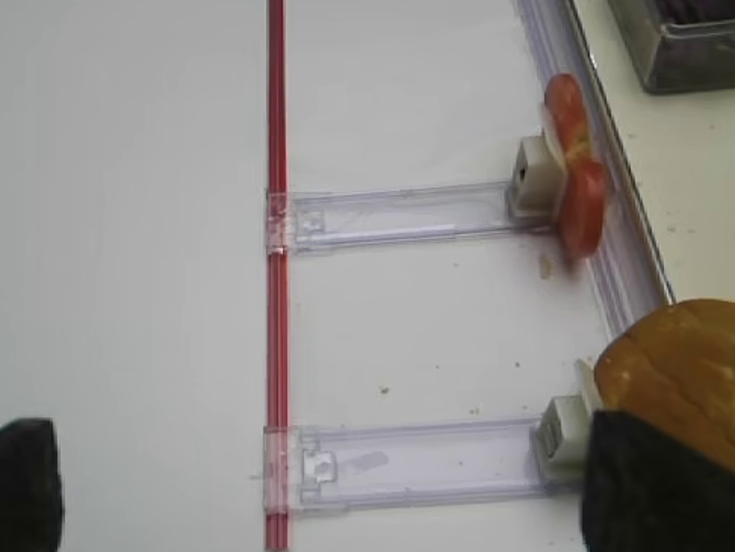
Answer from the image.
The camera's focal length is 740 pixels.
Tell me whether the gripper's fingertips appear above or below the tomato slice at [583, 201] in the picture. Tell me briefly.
The gripper's fingertips appear below the tomato slice at [583, 201] in the picture.
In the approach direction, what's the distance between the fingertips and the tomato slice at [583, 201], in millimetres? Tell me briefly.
Approximately 225 millimetres.
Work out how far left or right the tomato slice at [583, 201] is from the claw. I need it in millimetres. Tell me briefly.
About 121 millimetres to the right.
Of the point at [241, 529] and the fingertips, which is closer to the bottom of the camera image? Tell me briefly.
The point at [241, 529] is nearer the bottom of the camera image than the fingertips.
